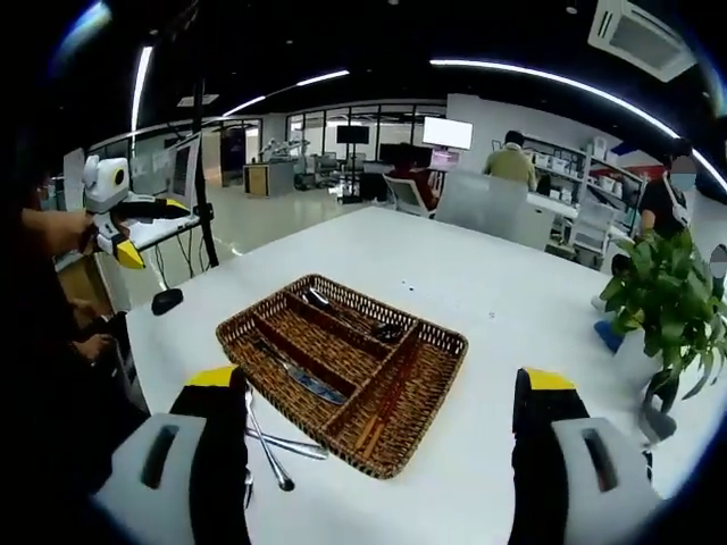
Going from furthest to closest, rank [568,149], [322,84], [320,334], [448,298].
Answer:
[322,84] > [568,149] > [448,298] > [320,334]

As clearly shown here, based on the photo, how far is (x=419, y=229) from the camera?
97.0cm

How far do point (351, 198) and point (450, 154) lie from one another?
2.488 m

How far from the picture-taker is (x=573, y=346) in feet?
1.258

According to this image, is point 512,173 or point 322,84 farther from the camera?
point 322,84

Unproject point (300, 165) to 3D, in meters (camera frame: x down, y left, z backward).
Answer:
(-2.624, 2.016, -5.711)

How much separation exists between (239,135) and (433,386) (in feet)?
24.710

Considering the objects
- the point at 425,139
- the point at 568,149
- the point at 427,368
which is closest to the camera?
the point at 427,368

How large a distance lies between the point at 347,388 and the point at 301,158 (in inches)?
252.64

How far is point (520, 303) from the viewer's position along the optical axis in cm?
53.7

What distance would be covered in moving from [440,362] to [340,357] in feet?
0.545

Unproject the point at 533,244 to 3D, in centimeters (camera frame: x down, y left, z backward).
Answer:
(-23.8, -182.8, -238.6)

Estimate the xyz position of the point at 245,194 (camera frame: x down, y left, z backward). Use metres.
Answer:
(-1.827, 3.410, -5.393)

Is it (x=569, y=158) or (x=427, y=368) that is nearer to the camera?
(x=427, y=368)

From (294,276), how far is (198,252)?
2.813 metres

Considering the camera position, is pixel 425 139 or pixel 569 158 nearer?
pixel 425 139

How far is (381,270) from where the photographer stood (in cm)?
65.4

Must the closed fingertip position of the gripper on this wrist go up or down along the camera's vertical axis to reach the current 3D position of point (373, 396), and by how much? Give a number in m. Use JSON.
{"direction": "down", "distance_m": 0.132}

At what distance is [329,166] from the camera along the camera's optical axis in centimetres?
600.9

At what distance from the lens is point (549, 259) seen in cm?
80.3

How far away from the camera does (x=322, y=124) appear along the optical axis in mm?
5754

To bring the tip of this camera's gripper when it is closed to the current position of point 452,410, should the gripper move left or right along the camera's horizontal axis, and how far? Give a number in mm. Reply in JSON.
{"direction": "right", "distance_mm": 99}

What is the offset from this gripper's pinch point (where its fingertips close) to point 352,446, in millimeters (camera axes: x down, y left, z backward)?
(170, 42, -106)

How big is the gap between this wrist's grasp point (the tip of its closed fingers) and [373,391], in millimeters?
216

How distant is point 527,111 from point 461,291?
554.9 cm

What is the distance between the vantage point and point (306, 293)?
474mm

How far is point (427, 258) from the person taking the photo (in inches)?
29.07
